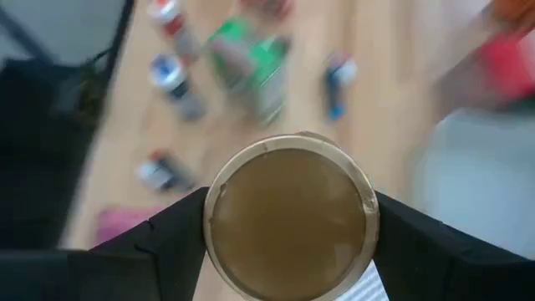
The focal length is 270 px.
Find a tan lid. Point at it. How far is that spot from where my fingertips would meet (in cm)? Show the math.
Where the fingertips would meet: at (291, 198), depth ≈ 10.9 cm
Tan lid: at (292, 209), depth ≈ 9.2 cm
Ahead = object depth − fingertip depth = 9.2 − 10.9 = -1.7 cm
Right of the fingertips ≈ -0.1 cm
Down from the fingertips ≈ 0.1 cm
Straight-line distance = √(ahead² + right² + down²) = √((-1.7)² + (-0.1)² + 0.1²) = 1.7 cm
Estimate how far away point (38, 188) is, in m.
0.35
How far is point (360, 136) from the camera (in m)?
0.35
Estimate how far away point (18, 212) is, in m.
0.35
